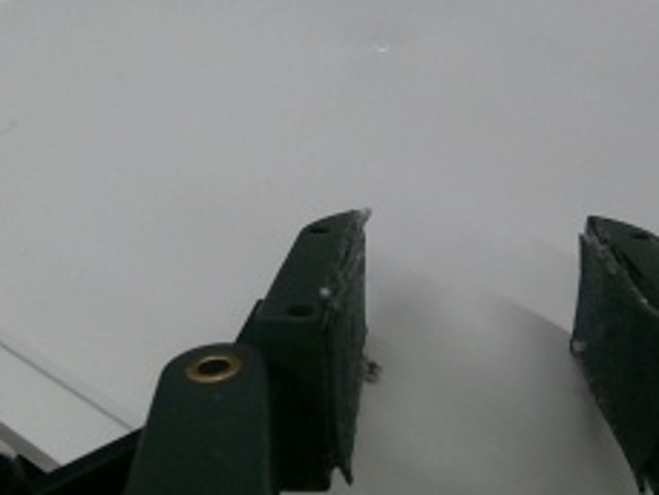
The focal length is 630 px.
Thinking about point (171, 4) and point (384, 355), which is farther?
point (171, 4)

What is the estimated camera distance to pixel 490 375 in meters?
0.104

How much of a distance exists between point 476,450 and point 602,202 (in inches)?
2.55

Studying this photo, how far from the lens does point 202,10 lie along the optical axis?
0.188 meters

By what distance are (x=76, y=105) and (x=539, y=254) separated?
0.374 ft

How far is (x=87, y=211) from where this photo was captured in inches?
5.29

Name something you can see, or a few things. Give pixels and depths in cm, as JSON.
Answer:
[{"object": "top shelf", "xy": [246, 87], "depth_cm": 16.1}]

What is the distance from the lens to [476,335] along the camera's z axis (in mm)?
109

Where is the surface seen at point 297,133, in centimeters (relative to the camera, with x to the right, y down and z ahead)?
(-0.7, -2.7, 14.9)

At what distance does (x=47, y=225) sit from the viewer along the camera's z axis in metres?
0.132

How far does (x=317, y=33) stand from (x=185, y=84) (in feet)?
0.134

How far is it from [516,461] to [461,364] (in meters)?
0.019

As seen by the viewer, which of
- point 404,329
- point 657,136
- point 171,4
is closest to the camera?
point 404,329

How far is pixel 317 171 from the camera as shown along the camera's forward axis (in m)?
0.140

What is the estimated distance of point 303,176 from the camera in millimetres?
139

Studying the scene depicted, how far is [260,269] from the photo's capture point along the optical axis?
12.2cm

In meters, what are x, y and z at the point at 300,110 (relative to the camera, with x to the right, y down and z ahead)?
(-0.007, -0.033, 0.155)
